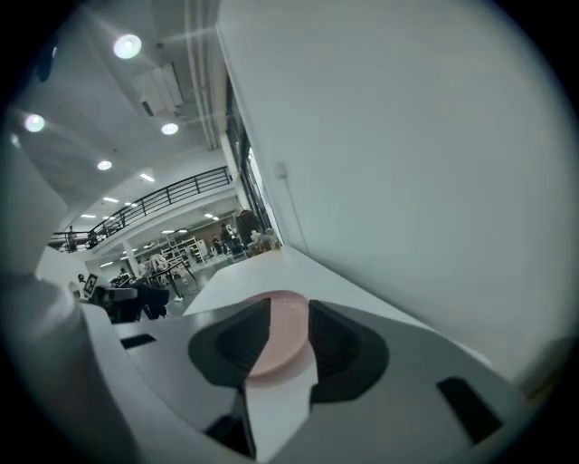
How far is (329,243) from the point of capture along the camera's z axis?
0.584 m

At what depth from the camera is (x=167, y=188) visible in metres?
4.160

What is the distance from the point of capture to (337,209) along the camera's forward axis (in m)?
0.468

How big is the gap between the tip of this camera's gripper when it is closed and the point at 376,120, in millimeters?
376

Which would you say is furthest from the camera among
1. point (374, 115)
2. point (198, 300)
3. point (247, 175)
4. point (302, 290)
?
point (247, 175)

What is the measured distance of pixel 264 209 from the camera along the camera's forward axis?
2.941 m

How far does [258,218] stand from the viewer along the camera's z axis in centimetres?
377.8

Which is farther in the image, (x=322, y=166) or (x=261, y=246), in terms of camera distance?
(x=261, y=246)

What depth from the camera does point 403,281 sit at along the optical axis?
29.1 centimetres

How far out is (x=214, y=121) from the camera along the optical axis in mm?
3462

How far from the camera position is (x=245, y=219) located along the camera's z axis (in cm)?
365.9

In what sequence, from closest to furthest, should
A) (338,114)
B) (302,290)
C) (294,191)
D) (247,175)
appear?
(338,114) < (302,290) < (294,191) < (247,175)

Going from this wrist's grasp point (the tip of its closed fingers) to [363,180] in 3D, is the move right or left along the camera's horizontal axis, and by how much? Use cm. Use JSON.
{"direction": "right", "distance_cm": 19.8}

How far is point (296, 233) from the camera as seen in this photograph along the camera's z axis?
2.908 feet

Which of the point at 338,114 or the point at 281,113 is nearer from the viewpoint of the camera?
the point at 338,114

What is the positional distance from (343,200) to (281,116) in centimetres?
51.1

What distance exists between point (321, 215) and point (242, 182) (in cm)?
442.8

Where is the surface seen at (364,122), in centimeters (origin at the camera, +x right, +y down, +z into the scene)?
(17.1, -26.2, 24.9)

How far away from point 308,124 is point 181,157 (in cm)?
636.0

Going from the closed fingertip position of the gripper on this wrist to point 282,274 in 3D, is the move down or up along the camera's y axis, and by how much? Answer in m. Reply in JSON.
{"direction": "down", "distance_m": 0.134}

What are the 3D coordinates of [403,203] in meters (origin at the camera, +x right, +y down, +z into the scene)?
(0.248, -0.065, 0.249)

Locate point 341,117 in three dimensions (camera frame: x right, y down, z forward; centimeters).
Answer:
(13.5, -31.5, 29.4)

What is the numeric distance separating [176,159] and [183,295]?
5.076 m

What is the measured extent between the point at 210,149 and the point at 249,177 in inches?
126.93

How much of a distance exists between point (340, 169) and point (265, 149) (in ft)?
2.275

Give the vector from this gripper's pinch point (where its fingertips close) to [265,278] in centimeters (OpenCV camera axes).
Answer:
(-11.6, 15.8, 49.5)

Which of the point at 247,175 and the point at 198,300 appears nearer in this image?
the point at 198,300
